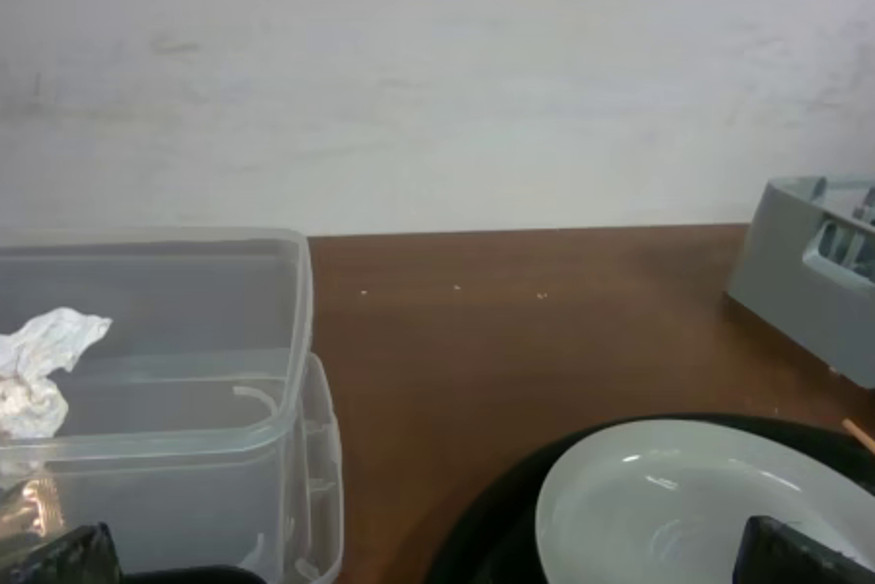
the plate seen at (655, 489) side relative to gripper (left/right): Right.
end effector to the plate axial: 0.20 m.
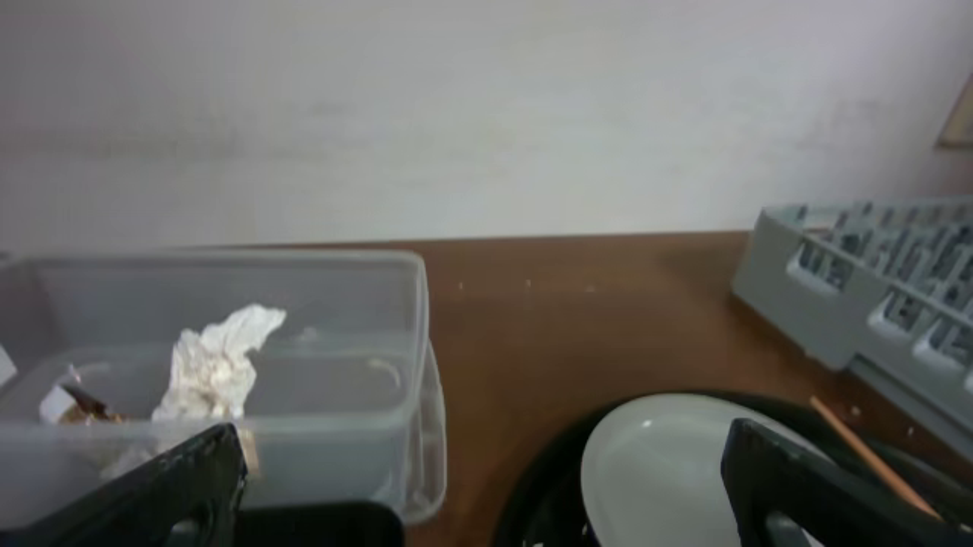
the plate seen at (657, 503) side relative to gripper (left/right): Right.
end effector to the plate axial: 0.16 m.
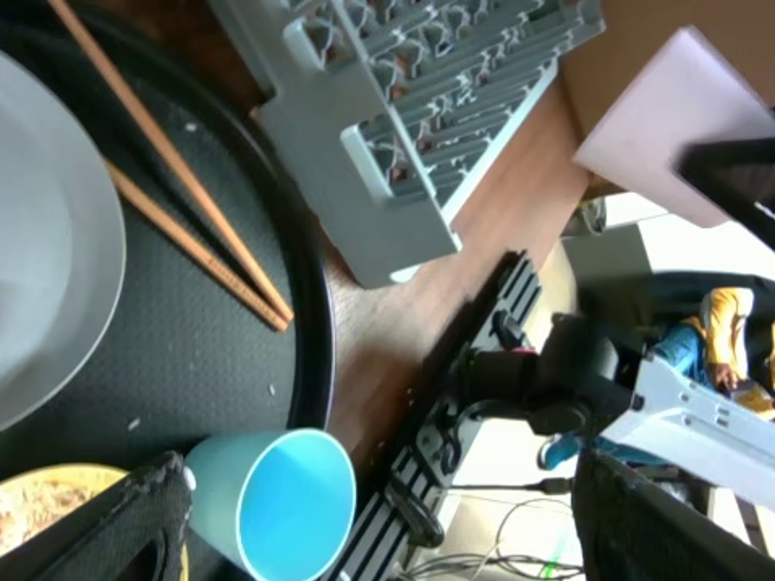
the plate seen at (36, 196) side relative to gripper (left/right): Left.
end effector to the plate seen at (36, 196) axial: 0.19 m.
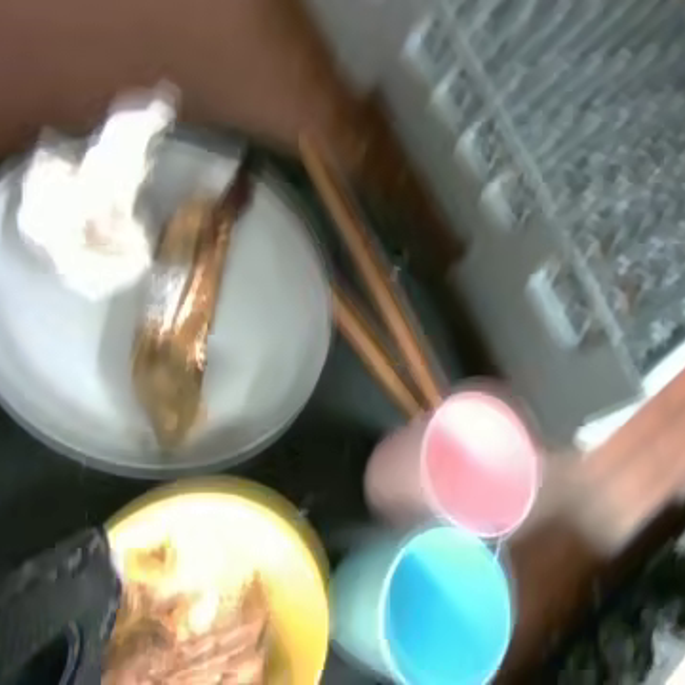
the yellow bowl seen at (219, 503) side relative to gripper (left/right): Left.
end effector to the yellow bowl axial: 0.16 m.
